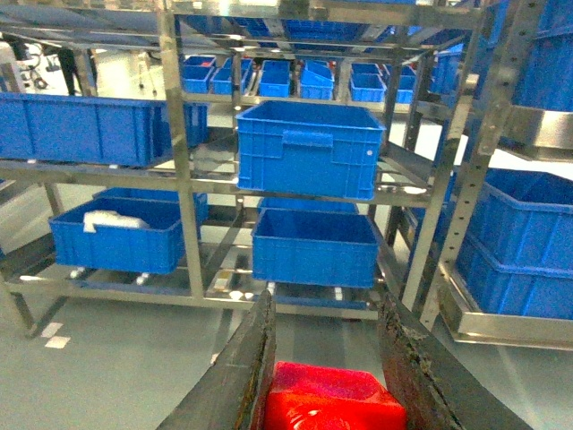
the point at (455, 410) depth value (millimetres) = 61
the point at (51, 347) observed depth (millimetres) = 1280
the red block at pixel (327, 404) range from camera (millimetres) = 76
